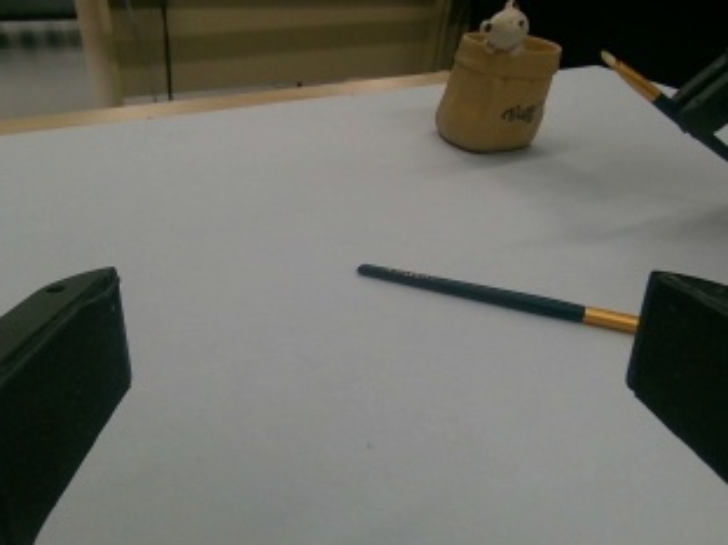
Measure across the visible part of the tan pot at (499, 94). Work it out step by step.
Actual span ≈ 7.7 cm
Opposite edges: (450, 76), (543, 107)
Apparent span = √((543 − 450)² + (107 − 76)²) = 98 px
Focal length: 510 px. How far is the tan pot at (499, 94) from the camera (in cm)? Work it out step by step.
Distance = focal length × actual span / apparent span = 510 × 7.7 / 98 = 40.1 cm
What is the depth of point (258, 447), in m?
0.177
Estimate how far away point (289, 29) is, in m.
1.644
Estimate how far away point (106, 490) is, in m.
0.161
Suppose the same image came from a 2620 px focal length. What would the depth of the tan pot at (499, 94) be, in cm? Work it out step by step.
Distance = focal length × actual span / apparent span = 2620 × 7.7 / 98 = 205.9 cm
